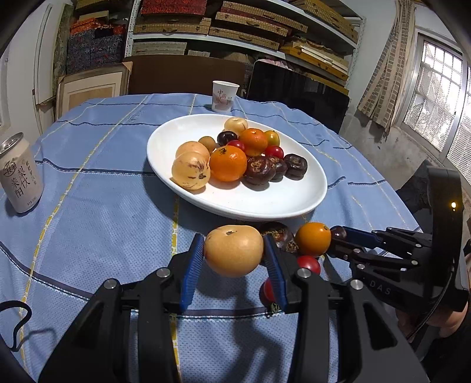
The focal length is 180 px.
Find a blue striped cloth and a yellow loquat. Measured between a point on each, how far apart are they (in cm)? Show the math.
Blue striped cloth: at (103, 206), depth ≈ 16.3 cm
Yellow loquat: at (233, 250), depth ≈ 10.4 cm
Offset in the image plane ≈ 14.5 cm
Depth offset = 16.3 − 10.4 = 5.9 cm
Total distance = √(offset in the image plane² + depth offset²) = √(14.5² + 5.9²) = 15.7 cm
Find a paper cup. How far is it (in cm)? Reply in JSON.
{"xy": [225, 96], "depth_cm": 42.3}
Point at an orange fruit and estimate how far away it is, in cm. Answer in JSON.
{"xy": [313, 239], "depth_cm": 15.7}
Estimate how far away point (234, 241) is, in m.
0.107
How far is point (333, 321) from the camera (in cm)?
11.8
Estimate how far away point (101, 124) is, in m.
0.299
